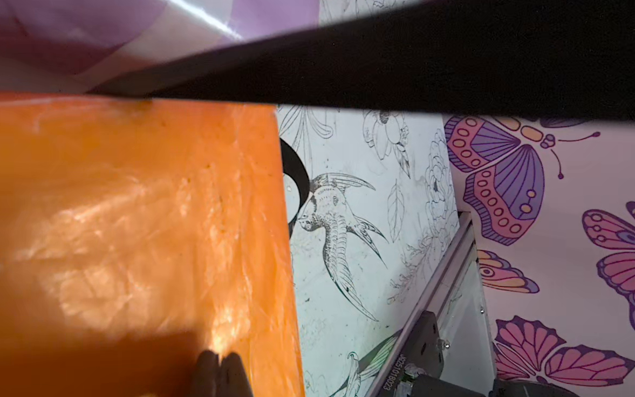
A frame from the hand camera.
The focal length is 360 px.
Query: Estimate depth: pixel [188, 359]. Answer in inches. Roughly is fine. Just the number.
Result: 3
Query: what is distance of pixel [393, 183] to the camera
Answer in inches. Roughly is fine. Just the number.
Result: 16
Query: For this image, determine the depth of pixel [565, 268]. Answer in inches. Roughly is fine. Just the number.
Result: 23
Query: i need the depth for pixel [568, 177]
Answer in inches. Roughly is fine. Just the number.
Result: 21
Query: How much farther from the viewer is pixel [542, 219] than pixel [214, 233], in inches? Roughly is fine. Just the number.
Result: 19
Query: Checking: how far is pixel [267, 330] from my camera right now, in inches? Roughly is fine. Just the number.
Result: 4
